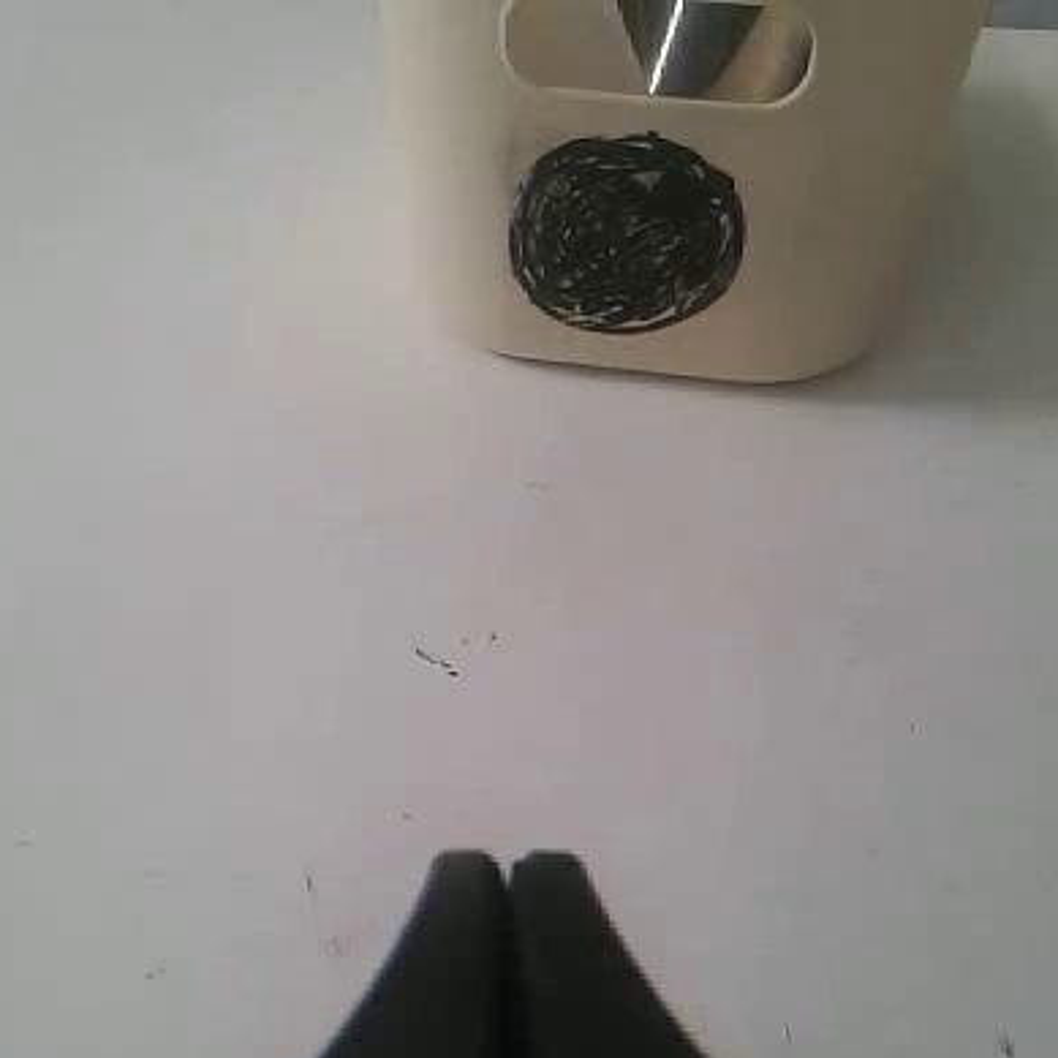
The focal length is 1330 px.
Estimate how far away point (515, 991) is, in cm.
9.2
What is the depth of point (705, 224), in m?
0.374
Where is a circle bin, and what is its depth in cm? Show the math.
Location: (610, 218)
Edge pixels: (412, 191), (923, 191)
Apparent size = 923 − 412 = 511 px
Real size ≈ 14.6 cm
Distance = focal length × real size ÷ apparent size = 1330 × 14.6 ÷ 511 = 38.0 cm
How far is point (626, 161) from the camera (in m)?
0.364
